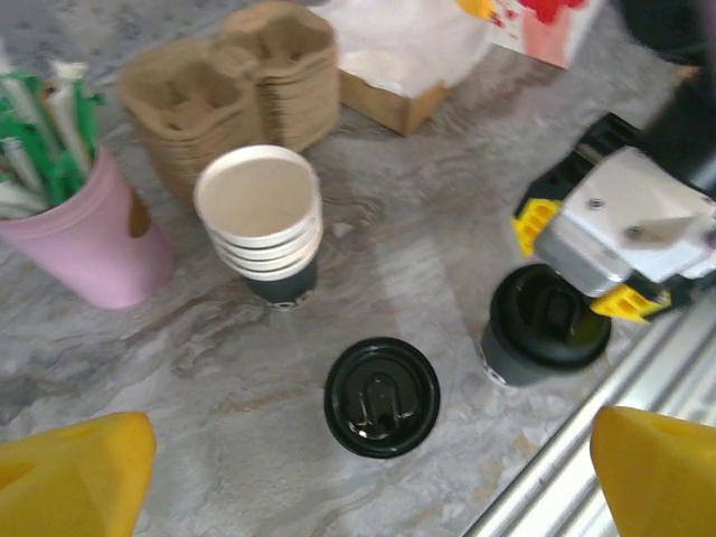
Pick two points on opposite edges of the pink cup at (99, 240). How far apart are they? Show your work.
Real size ~ 9.6 cm
Opposite edges: (52, 275), (145, 208)
Size in the image = sqrt((145 - 52)**2 + (275 - 208)**2) = 115 px
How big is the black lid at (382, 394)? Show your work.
Real size ~ 8.8 cm
Opposite edges: (382, 338), (382, 458)
Size in the image = 458 - 338 = 120 px
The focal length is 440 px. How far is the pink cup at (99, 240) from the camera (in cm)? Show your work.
Depth = focal length * real size / size in the image = 440 * 9.6 / 115 = 36.7 cm
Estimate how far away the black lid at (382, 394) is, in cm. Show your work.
Depth = focal length * real size / size in the image = 440 * 8.8 / 120 = 32.3 cm
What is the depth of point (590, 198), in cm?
20.2
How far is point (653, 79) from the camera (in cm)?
60.4
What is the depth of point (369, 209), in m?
0.50
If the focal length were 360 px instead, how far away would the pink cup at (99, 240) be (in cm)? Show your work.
Depth = focal length * real size / size in the image = 360 * 9.6 / 115 = 30.1 cm
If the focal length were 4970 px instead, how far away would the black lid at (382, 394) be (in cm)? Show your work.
Depth = focal length * real size / size in the image = 4970 * 8.8 / 120 = 364.5 cm
